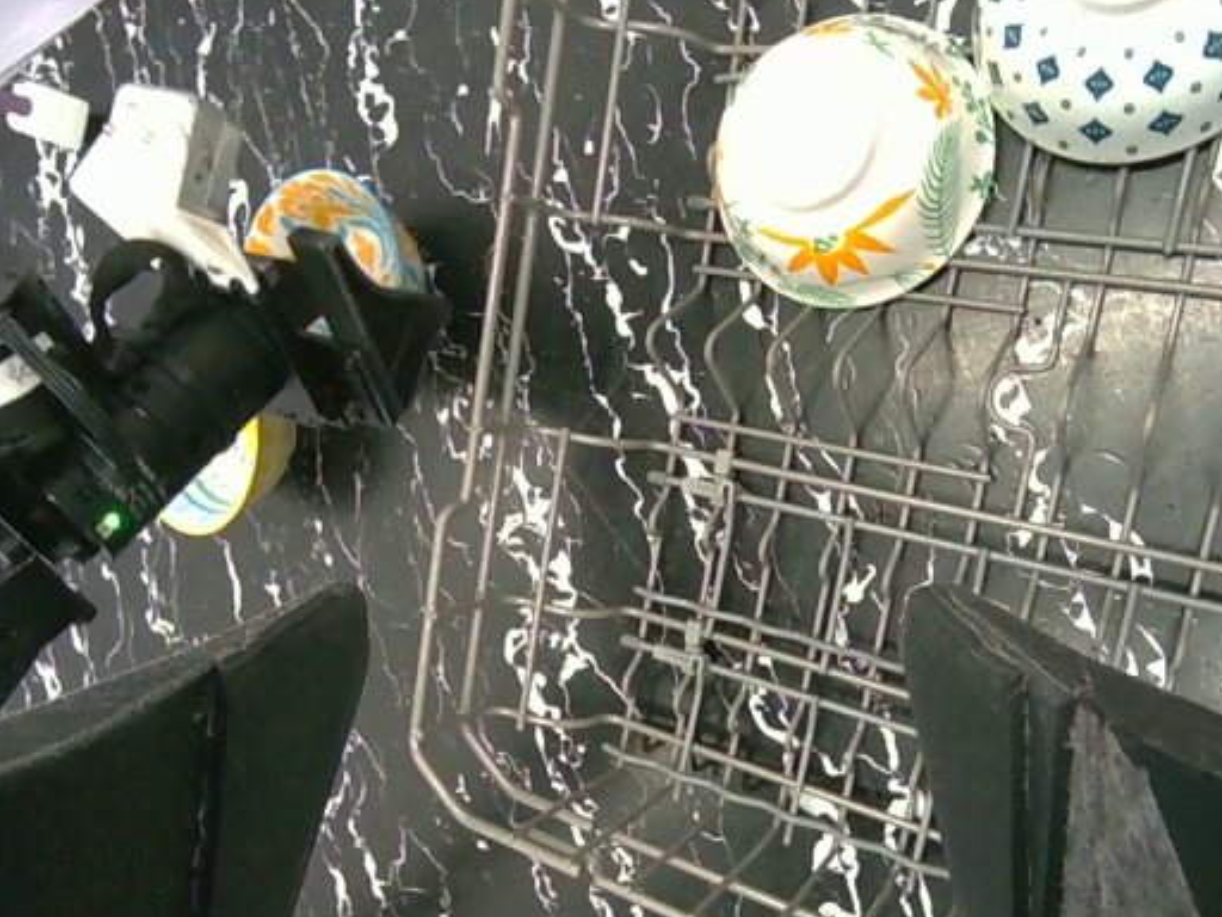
How about the orange-and-blue floral ceramic bowl at [853, 173], does it exceed 19 centimeters across? (yes/no)
No
What's the depth of the orange-and-blue floral ceramic bowl at [853, 173] in this frame? (in centimeters) No need to be exact.
34
In the actual world, the dish rack at [1111, 431] is how far from the orange-and-blue floral ceramic bowl at [853, 173]? (in centimeters) No need to be exact.
14
Let me know the depth of the dish rack at [1111, 431]. (in centimeters) No need to be exact.
37
